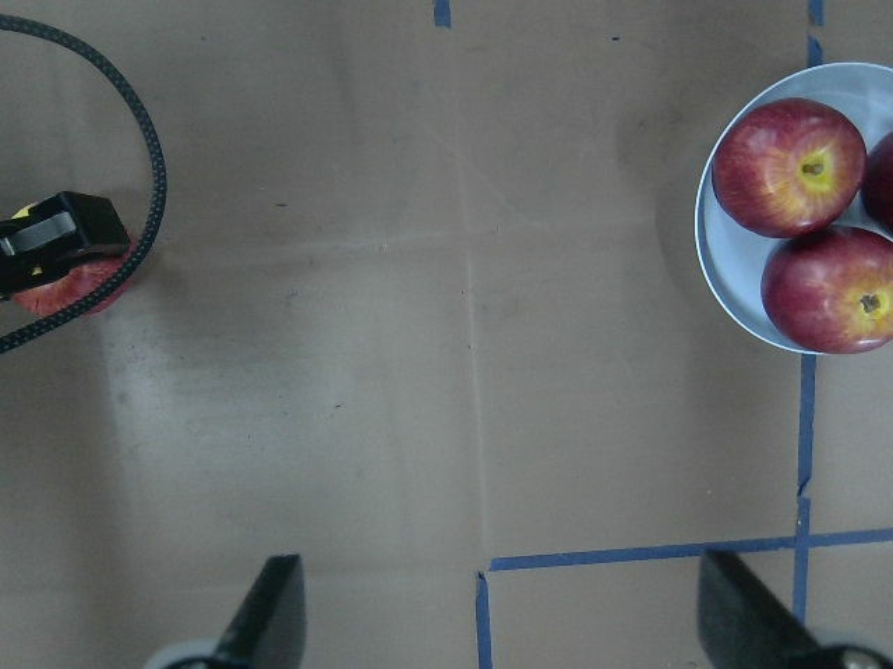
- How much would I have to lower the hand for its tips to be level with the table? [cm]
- 28.8 cm
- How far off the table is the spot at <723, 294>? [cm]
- 1.9 cm
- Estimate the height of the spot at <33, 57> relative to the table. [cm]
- 0.0 cm
